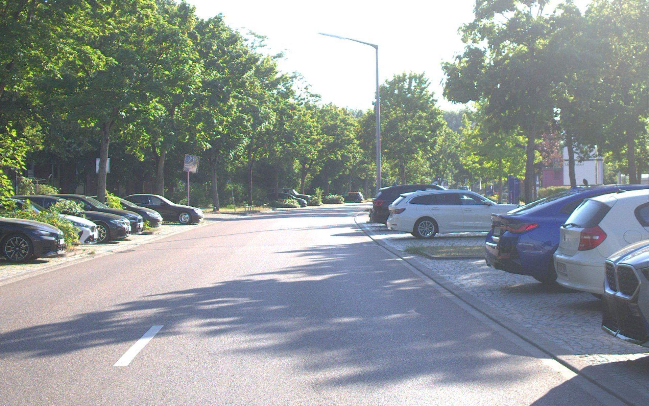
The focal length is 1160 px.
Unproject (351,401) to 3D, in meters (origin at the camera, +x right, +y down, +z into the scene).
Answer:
(0.21, 1.45, 8.37)

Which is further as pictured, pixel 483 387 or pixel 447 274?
pixel 447 274

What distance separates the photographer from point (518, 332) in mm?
12462

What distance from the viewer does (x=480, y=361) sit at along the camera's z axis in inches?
412

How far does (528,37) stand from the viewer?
2493 cm

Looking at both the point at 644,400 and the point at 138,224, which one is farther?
the point at 138,224

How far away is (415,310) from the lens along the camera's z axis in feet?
48.7

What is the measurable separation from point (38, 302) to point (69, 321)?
303 cm

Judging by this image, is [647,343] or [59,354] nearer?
[647,343]

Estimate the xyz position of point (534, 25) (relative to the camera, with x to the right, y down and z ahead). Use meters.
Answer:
(4.69, -3.79, 25.58)

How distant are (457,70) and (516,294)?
428 inches

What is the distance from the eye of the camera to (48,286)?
1994 cm

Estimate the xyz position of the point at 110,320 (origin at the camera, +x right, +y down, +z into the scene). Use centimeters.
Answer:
(-253, 144, 1380)

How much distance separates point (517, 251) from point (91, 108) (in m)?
29.0

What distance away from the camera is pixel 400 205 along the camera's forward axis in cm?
3516

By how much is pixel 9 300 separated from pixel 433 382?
977cm

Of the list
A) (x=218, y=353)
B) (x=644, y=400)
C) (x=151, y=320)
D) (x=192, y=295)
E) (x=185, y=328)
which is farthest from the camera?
(x=192, y=295)

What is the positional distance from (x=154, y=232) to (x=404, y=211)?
1321cm

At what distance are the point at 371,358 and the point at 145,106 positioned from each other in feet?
124

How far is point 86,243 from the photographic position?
105ft

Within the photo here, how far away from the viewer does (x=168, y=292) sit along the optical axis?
694 inches

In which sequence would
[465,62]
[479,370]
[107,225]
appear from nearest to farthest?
[479,370] < [465,62] < [107,225]

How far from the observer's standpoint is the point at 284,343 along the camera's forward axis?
11.5 meters
